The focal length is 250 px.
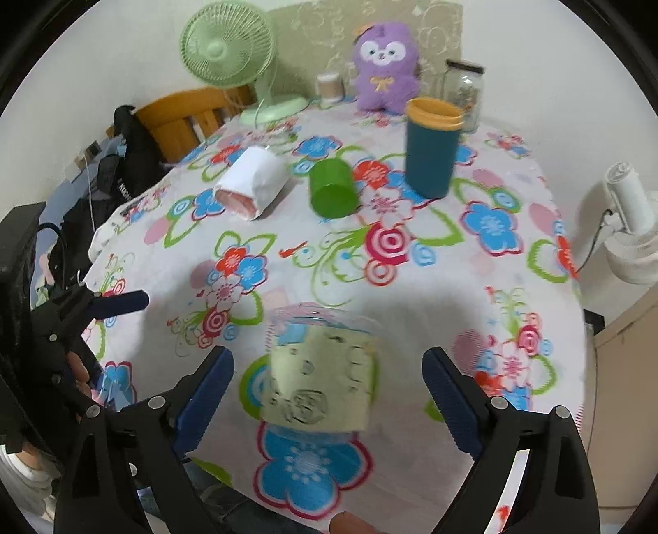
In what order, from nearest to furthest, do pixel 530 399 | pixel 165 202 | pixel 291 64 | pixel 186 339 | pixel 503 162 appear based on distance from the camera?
pixel 530 399
pixel 186 339
pixel 503 162
pixel 165 202
pixel 291 64

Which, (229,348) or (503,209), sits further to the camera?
(503,209)

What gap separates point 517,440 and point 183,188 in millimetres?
495

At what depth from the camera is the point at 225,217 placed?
0.303m

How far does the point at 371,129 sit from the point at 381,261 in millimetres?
295

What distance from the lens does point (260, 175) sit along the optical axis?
9.91 inches

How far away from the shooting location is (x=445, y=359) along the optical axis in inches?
3.70

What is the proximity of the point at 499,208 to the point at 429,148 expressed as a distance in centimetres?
12.3

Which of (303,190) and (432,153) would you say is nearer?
(432,153)

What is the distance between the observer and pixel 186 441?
0.061 metres

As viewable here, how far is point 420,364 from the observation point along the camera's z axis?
176 mm

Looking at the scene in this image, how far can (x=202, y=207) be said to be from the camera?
1.067 ft

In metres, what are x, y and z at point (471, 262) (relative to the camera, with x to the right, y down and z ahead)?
(0.139, -0.017, 0.217)

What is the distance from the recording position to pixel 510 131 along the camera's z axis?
14.65 inches

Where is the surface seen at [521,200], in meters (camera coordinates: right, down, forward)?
(0.262, -0.108, 0.256)

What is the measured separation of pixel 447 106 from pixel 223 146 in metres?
0.432

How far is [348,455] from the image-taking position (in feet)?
0.483
